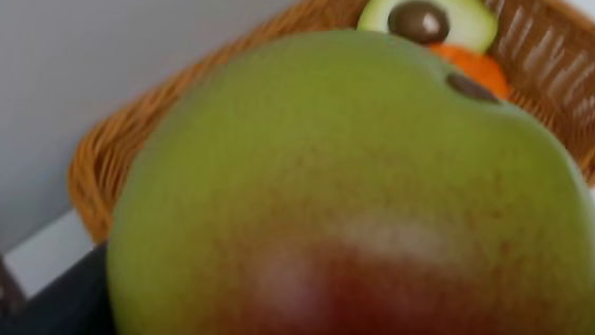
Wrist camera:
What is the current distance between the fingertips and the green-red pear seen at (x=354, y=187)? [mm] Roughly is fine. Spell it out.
fifty-one millimetres
